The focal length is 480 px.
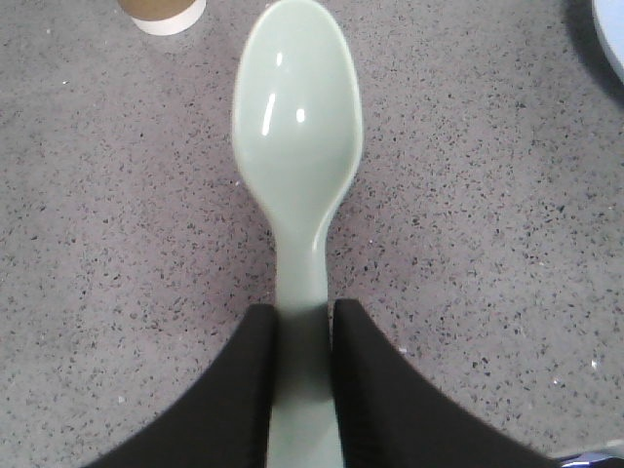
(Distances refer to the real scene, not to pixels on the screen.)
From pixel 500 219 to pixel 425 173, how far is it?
50mm

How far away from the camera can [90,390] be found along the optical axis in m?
0.268

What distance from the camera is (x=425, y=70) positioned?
12.57 inches

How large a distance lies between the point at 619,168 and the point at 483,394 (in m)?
0.153

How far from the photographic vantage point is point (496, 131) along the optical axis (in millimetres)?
297

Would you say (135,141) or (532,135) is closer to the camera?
(532,135)

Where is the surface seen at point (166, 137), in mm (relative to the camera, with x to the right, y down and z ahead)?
(-90, -52, 323)

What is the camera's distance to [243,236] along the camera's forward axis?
0.291 meters

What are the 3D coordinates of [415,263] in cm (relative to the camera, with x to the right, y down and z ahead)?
(6.6, 2.7, 27.2)

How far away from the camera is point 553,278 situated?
0.261 metres

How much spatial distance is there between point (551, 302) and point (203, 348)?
0.189m

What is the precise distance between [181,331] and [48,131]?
17.6 cm

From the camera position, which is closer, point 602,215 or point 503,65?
point 602,215

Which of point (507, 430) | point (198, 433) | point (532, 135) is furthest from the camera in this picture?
point (532, 135)

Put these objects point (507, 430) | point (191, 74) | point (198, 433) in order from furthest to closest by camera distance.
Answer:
point (191, 74) > point (507, 430) > point (198, 433)

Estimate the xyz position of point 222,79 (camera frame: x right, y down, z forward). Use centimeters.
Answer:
(-5.4, -9.5, 33.6)

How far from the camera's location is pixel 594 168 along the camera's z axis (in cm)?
28.0

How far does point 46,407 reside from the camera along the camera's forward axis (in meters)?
0.268

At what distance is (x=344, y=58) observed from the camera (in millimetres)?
119

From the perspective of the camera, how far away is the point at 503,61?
0.315 m

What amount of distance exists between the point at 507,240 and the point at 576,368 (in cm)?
7.2

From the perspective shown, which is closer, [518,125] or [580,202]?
[580,202]

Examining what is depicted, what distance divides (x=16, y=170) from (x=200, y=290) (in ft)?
0.523
